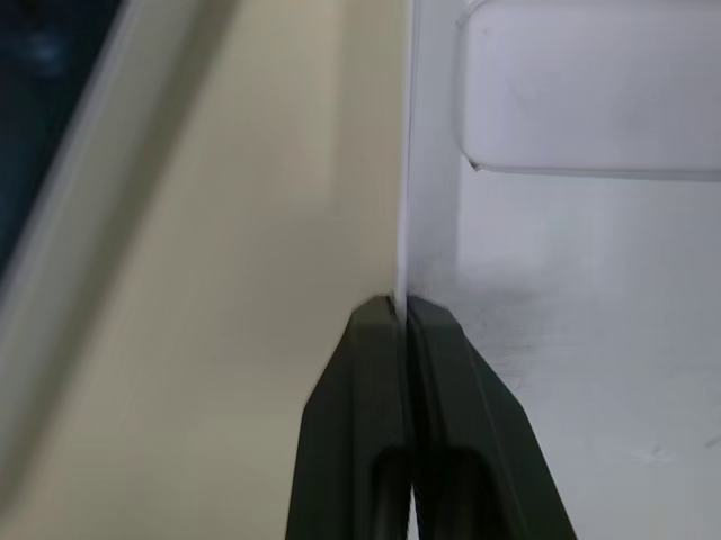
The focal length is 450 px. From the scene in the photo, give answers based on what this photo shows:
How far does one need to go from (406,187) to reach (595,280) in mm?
48

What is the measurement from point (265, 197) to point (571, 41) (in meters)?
0.080

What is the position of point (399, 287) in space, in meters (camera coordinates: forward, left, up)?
(0.093, -0.009, -0.004)

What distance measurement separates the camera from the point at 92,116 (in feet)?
0.330

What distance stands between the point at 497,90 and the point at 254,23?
6.2 cm

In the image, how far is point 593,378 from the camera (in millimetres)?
100

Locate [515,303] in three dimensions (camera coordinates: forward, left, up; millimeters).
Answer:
(99, -36, -7)

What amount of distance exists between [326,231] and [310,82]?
0.036 m

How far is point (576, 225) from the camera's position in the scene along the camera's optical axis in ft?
0.330

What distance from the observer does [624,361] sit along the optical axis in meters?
0.100

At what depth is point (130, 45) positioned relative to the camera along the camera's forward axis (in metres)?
0.102

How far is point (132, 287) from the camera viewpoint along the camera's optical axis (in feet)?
0.352

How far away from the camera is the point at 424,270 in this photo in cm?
9.6

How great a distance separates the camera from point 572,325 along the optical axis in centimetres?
9.9

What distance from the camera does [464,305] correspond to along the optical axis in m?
0.098

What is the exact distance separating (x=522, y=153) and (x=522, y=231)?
18 millimetres

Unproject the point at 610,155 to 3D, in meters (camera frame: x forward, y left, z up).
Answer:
(0.101, -0.059, 0.026)
